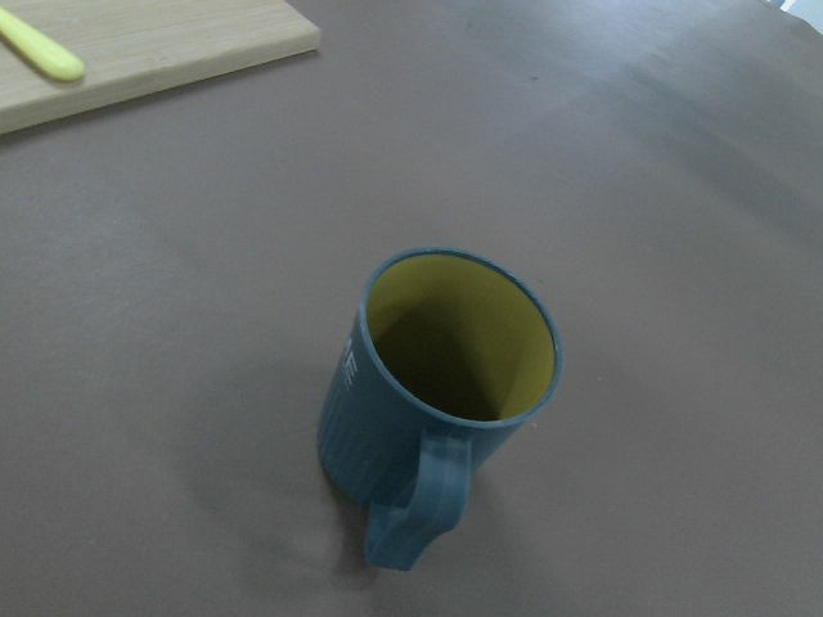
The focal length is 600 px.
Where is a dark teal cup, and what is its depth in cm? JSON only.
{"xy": [453, 359], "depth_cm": 27.8}
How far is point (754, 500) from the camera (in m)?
0.338
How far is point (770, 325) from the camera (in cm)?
45.0
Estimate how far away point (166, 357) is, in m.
0.281
